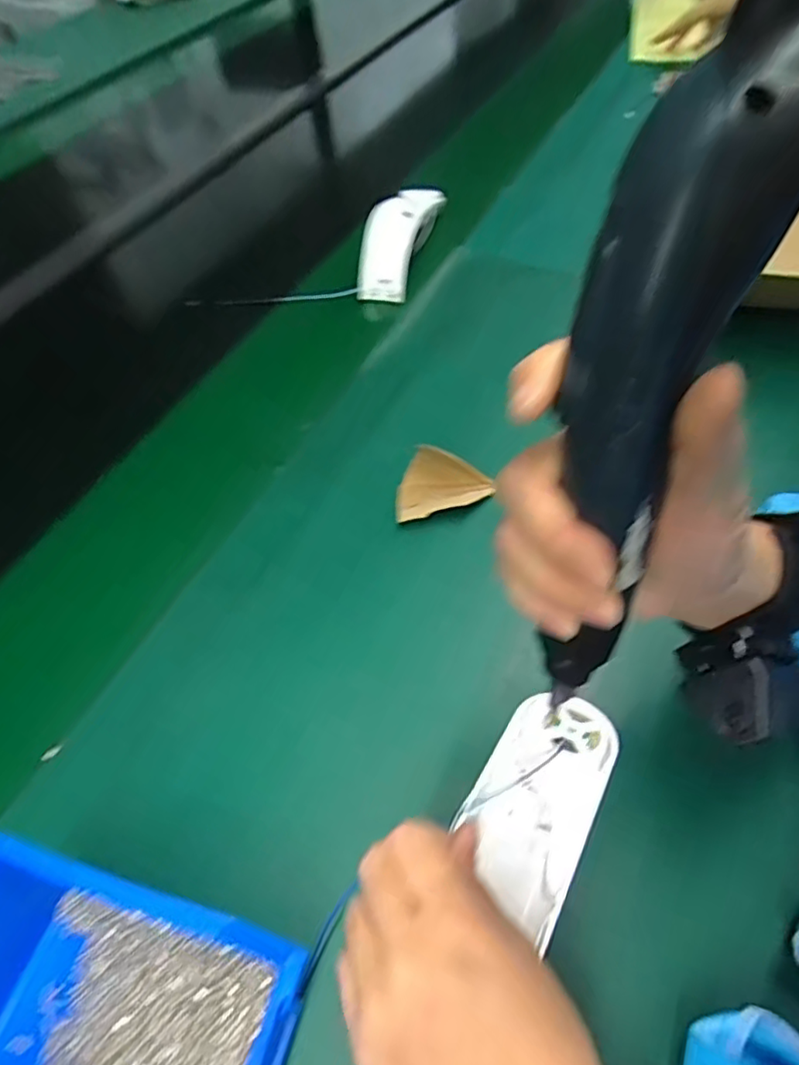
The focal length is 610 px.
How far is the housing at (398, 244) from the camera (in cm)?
64.0
